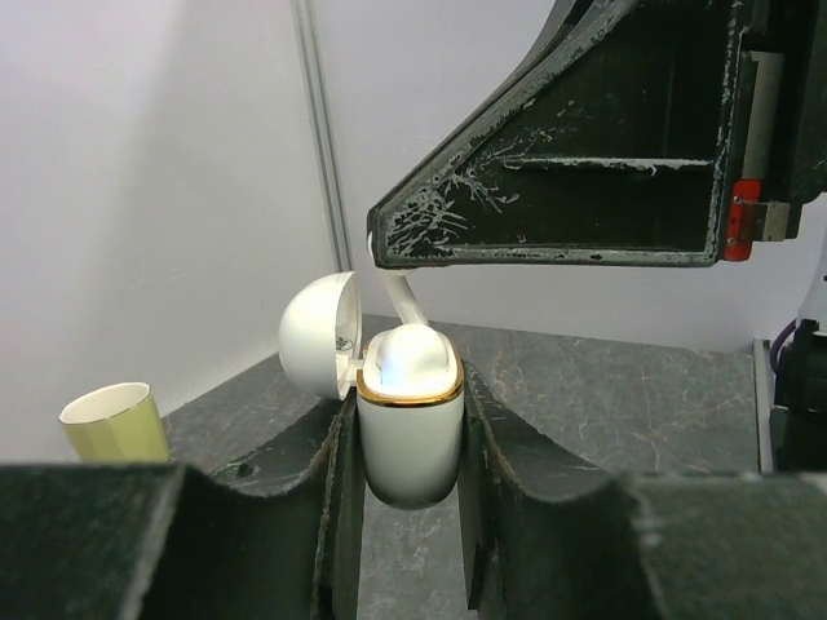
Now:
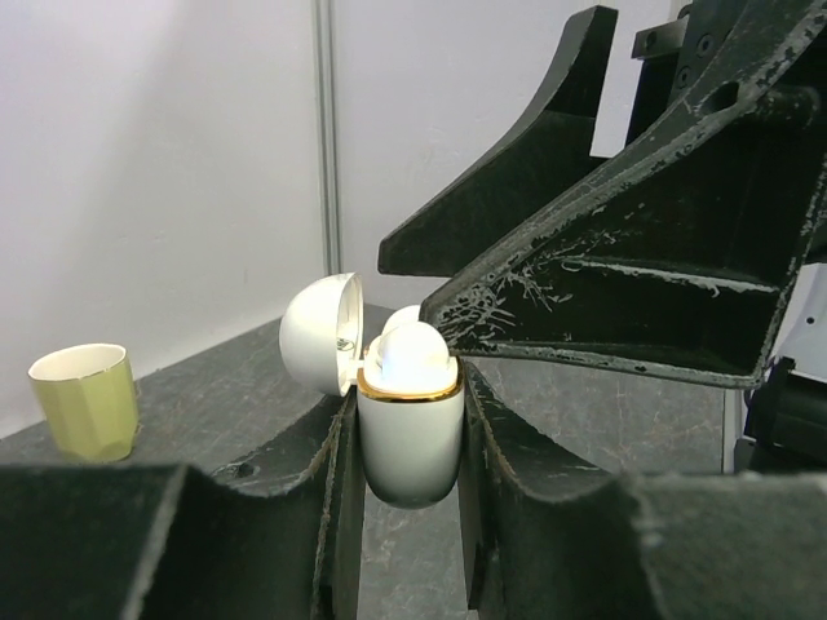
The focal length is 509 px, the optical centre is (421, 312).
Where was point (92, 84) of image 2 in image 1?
[93, 136]
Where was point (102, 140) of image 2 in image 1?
[108, 188]
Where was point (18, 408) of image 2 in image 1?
[57, 454]
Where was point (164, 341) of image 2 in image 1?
[189, 375]
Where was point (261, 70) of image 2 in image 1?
[253, 101]
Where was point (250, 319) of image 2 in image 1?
[270, 344]
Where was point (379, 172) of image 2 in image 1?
[379, 185]
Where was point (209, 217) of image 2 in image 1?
[219, 249]
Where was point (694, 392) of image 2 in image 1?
[722, 366]
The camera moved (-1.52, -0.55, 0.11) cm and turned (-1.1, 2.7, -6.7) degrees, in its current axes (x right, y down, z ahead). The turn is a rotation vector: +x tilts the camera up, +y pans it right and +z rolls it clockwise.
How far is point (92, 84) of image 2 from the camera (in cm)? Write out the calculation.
In image 1: (93, 136)
Lens distortion: small
Corrected for the turn = (93, 136) rotated by (1.1, -2.7, 6.7) degrees = (80, 79)
Shift in x = 80 - 92 = -12 px
Pixels from centre = 80 - 421 = -341 px
Depth = (focal length * move right - pixels from centre * move ahead) / shift = (509 * (-1.52) - (-341) * 0.11) / (-12) = (-773.68 - (-37.51)) / (-12) = -736.17 / (-12) = 61.3 cm
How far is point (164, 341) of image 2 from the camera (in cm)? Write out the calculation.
In image 1: (189, 375)
Lens distortion: small
Corrected for the turn = (189, 375) rotated by (1.1, -2.7, 6.7) degrees = (154, 337)
Shift in x = 154 - 164 = -10 px
Pixels from centre = 154 - 421 = -267 px
Depth = (focal length * move right - pixels from centre * move ahead) / shift = (509 * (-1.52) - (-267) * 0.11) / (-10) = (-773.68 - (-29.37)) / (-10) = -744.31 / (-10) = 74.4 cm
